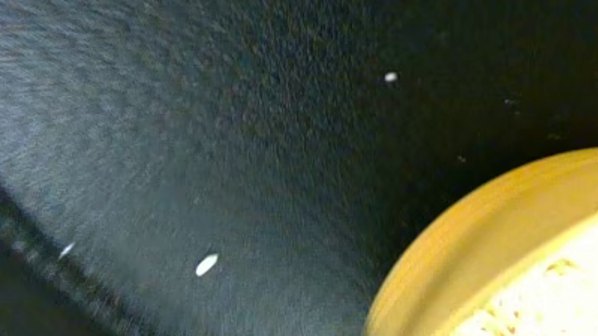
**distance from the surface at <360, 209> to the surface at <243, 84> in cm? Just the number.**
3.8

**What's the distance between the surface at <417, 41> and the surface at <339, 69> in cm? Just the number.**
1.7

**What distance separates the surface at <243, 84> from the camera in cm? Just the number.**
10.7

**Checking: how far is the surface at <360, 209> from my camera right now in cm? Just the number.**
11.1

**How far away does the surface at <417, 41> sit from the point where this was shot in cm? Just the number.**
9.8

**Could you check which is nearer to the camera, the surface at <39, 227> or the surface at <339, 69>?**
surface at <339, 69>

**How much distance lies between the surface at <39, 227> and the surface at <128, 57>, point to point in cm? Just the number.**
5.1

